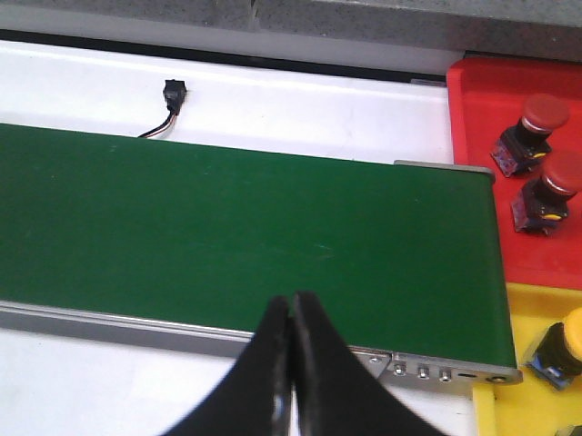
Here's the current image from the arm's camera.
Q: If the wrist turned the camera toward the red tray located at [475, 118], would it be turning left or right?
A. right B. left
A: A
Q: Is it false that the red tray located at [475, 118] sits left of the photo's centre?
A. no B. yes
A: B
Q: Splitting the image down the middle, would the left piece hold more or less of the yellow tray located at [527, 313] than the right piece?
A. less B. more
A: A
